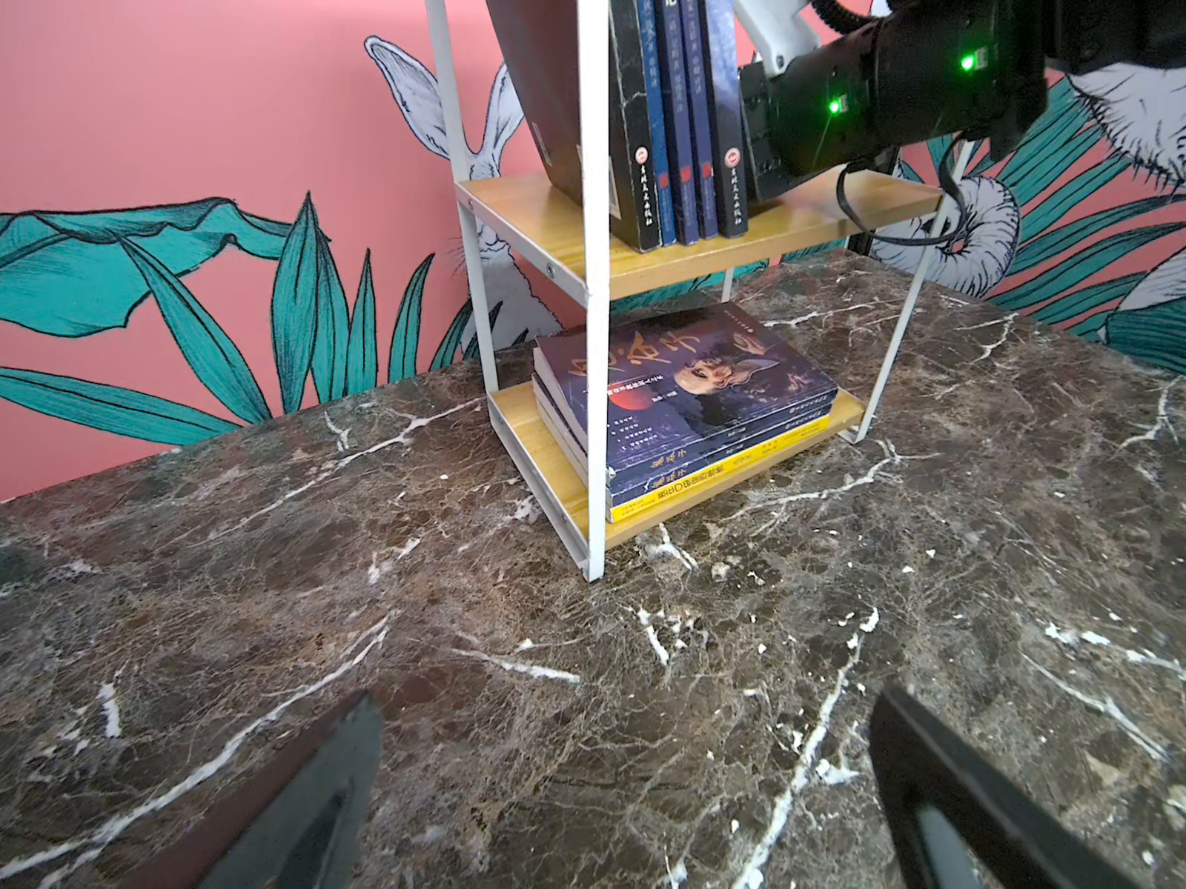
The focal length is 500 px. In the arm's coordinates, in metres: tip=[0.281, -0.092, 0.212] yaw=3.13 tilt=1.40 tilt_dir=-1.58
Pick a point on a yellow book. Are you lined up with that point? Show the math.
Yellow book: pixel (801, 433)
Where the gripper would land if lowered vertically: below the picture
Gap right in the picture ≈ 0.151 m
Gap up in the picture ≈ 0.281 m
Picture right, in the arm's axes = (cos(yaw), sin(yaw)) = (cos(3.13), sin(3.13)) = (-1.000, 0.012)
Picture up, in the arm's axes = (-sin(yaw), cos(yaw)) = (-0.012, -1.000)
Move = gap right * picture right + gap up * picture up = 0.151 * (-1.000, 0.012) + 0.281 * (-0.012, -1.000) = (-0.154, -0.279) m
Goal = tip + move = (0.281, -0.092) + (-0.154, -0.279) = (0.127, -0.371) m
Distance to move = sqrt((-0.154)^2 + (-0.279)^2) = 0.319 m
Lined up (within 0.02 m)? 0.319 >= 0.02, so no
